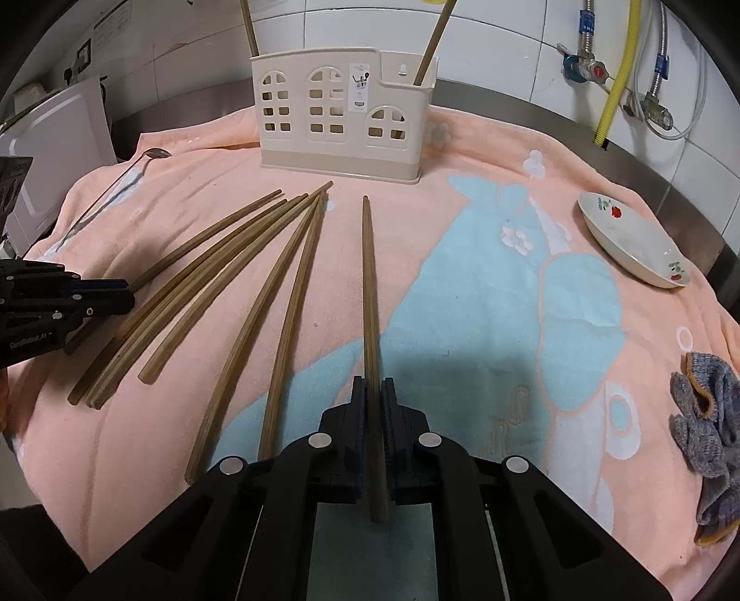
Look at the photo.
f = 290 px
How distant is pixel (x=269, y=154) from pixel (x=575, y=165) (mm)?
408 mm
I'd like to know the distance between pixel (x=454, y=340) and pixel (x=290, y=302). (Unit: mm)
94 mm
Which sits in front relative to the camera, pixel (x=575, y=165) or pixel (x=309, y=433)?
pixel (x=309, y=433)
Which of pixel (x=290, y=302) or pixel (x=269, y=154) is the shorter distance from the camera?
pixel (x=290, y=302)
Can you tell me which is farther away, pixel (x=454, y=340) or pixel (x=187, y=453)?
pixel (x=454, y=340)
depth from camera for pixel (x=582, y=392)
(Unit: mm)
129 mm
